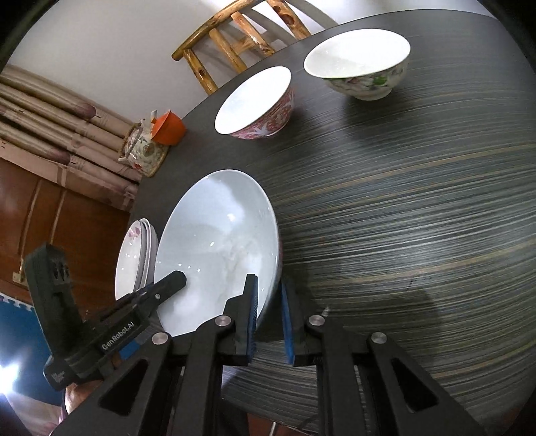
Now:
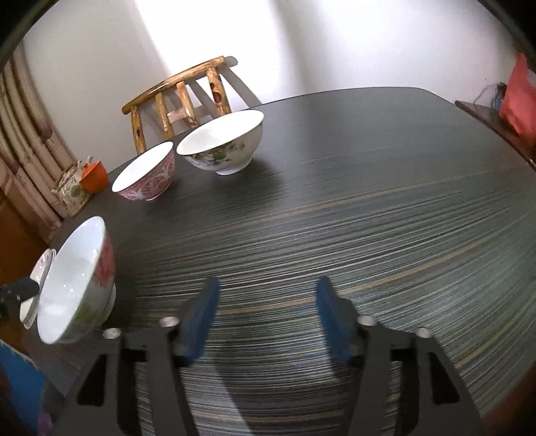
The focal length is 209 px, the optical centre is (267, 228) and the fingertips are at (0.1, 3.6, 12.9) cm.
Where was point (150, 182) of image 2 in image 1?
[277, 115]
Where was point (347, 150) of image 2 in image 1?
[487, 87]
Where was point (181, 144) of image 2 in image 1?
[306, 67]
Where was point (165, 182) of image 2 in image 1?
[290, 112]
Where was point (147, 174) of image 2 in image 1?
[275, 105]
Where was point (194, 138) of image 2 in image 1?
[316, 60]
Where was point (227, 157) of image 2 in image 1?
[387, 82]
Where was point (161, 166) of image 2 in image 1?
[287, 94]
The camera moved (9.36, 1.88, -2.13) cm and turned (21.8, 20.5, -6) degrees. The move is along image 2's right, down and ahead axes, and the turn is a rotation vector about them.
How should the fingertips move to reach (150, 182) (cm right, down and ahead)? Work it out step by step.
Match in image 1: (277, 115)
Lens distortion: too large to triangulate
Estimated depth ≈ 22.8 cm
Right of the camera ≈ -14.8 cm
Down from the camera ≈ -5.7 cm
From the fingertips = (right, down, depth) − fingertips = (-14.8, -5.7, 22.8) − (0.1, 3.6, 12.9) = (-14.9, -9.3, 9.9) cm
Between the fingers? no
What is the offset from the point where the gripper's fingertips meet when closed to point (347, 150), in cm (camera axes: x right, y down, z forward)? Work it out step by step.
Match in image 1: (487, 87)
Lens distortion: too large to triangulate
Estimated depth ≈ 21.9 cm
Right of the camera ≈ 9.4 cm
Down from the camera ≈ -9.1 cm
From the fingertips = (right, down, depth) − fingertips = (9.4, -9.1, 21.9) − (0.1, 3.6, 12.9) = (9.3, -12.7, 9.0) cm
Between the fingers? no
